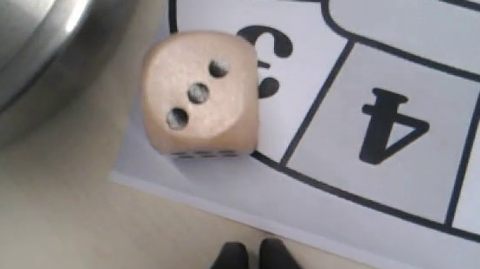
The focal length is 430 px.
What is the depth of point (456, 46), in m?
0.130
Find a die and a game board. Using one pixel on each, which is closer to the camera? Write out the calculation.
Die: pixel (200, 104), depth ≈ 10.5 cm
Game board: pixel (382, 165), depth ≈ 12.8 cm
Compare the depths: 10.5 < 12.8
Closer: die
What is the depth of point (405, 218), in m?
0.127
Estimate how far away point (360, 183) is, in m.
0.128
